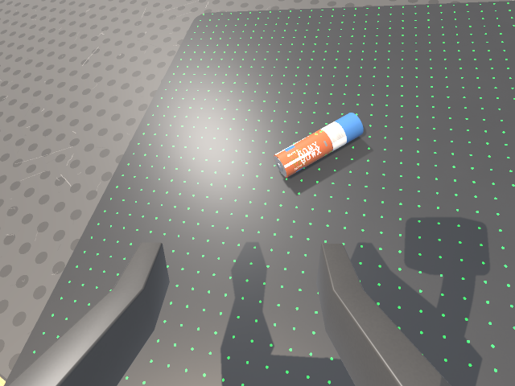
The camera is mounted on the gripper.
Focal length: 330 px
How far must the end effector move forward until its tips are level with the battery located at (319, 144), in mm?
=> Approx. 111 mm.
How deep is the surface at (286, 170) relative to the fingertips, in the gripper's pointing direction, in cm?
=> 9.9 cm from the fingertips.
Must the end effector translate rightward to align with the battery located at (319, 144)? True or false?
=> true
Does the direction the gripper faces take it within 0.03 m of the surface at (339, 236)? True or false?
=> false
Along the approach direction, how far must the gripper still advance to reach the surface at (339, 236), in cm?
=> 6.3 cm or so.
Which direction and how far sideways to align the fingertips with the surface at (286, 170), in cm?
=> Around 2.5 cm to the right.
